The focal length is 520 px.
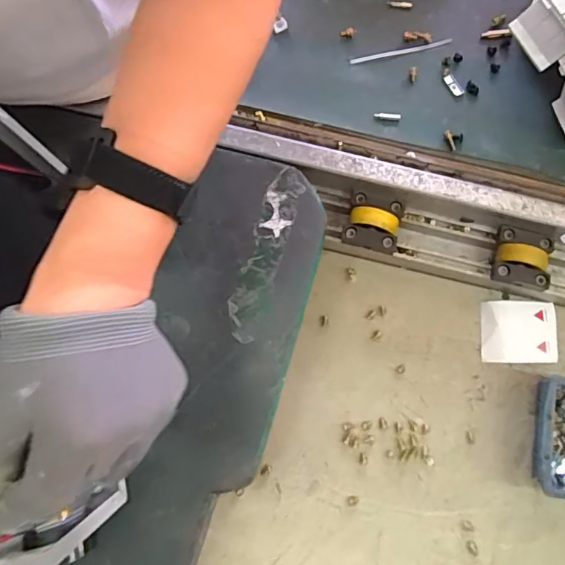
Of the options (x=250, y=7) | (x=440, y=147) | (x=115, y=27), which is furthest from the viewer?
(x=440, y=147)

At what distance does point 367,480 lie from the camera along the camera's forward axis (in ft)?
1.612

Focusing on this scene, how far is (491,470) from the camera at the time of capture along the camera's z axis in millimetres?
479

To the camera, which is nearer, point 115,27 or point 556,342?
point 115,27

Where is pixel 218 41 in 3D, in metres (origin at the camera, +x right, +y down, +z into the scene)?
(-0.036, -0.137, 0.284)

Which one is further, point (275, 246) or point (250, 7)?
point (275, 246)

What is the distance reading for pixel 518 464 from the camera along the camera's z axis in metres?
0.477

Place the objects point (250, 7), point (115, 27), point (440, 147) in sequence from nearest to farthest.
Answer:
point (250, 7), point (115, 27), point (440, 147)

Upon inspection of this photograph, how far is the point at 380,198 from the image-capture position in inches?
19.01

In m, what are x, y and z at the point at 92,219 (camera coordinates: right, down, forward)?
(-0.095, -0.035, 0.286)

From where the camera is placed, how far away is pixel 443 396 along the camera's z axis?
0.494 meters

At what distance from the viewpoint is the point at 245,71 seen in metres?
0.302

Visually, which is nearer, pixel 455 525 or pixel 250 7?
pixel 250 7

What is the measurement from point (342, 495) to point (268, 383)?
138 mm

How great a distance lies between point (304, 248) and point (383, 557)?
0.272 meters

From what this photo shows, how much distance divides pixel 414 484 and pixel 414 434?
1.62 inches

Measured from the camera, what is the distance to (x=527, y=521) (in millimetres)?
467

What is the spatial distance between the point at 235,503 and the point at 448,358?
0.225 m

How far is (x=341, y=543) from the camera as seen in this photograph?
19.11 inches

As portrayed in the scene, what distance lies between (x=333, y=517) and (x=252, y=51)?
393 mm

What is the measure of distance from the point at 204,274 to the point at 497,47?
0.368 metres

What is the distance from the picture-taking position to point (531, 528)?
18.34 inches

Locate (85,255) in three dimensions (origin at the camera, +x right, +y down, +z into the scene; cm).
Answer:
(-9.6, -1.6, 28.3)
